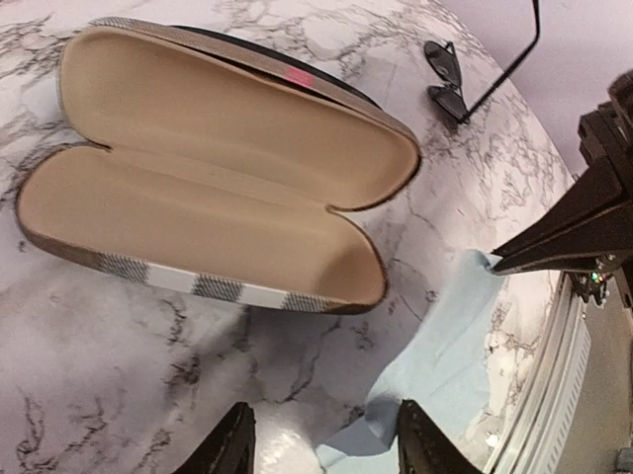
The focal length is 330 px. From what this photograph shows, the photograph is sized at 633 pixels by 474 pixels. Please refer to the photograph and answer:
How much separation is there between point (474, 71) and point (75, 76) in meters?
0.46

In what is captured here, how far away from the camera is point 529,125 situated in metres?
0.43

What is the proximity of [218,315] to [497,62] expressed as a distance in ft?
2.13

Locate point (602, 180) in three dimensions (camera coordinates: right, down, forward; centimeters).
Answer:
(12.7, -2.9, 11.3)

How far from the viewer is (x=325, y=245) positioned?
6.54 inches

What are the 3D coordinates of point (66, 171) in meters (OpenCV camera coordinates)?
(-0.103, -0.029, 0.106)

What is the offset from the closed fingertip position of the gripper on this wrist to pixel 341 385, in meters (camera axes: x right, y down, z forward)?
(0.008, 0.017, 0.063)

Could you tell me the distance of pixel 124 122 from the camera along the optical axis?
0.12m

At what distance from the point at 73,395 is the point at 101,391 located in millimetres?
12

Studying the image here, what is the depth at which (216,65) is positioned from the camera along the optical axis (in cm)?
9.9

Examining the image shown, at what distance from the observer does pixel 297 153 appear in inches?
5.99

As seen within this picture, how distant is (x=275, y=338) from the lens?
0.486ft

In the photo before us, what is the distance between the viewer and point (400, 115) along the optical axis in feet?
0.83

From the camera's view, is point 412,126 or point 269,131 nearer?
point 269,131

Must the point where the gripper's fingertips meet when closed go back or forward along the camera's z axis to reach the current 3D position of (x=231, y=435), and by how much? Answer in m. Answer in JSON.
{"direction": "back", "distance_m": 0.020}

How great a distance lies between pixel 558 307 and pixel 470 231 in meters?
0.17

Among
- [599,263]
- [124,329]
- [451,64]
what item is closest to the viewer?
[124,329]

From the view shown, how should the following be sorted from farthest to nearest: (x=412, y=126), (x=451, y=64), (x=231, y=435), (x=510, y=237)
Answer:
1. (x=451, y=64)
2. (x=510, y=237)
3. (x=412, y=126)
4. (x=231, y=435)

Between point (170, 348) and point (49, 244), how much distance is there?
65mm

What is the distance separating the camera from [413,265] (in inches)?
8.06

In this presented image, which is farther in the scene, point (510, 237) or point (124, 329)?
point (510, 237)

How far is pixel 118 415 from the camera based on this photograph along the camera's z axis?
0.10m

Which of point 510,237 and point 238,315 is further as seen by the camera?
point 510,237

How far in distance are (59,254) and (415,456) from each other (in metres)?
0.12

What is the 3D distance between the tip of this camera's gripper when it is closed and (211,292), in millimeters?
56

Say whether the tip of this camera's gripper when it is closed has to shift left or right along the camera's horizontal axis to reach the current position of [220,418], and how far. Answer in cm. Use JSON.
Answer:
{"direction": "left", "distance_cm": 4.4}

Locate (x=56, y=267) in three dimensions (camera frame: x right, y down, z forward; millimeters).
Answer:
(-111, 10, 109)
